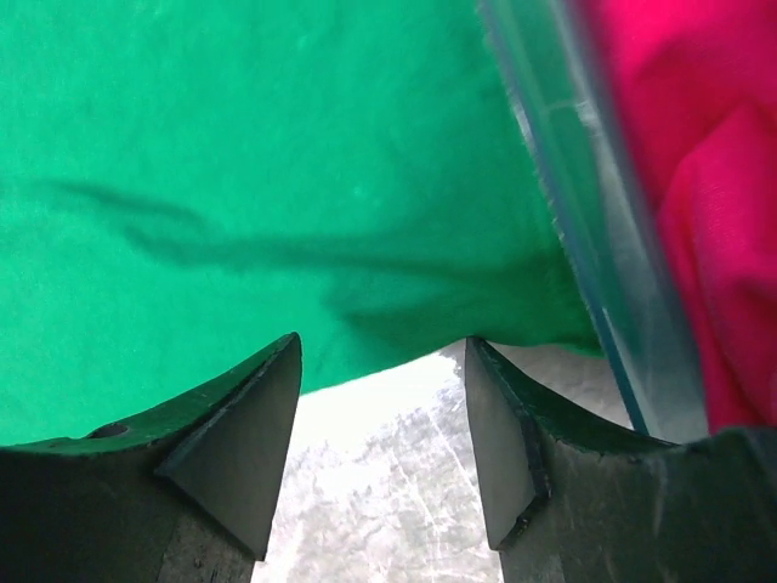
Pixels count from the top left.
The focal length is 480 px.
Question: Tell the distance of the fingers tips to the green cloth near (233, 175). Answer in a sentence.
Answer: Distance is 8.8 cm.

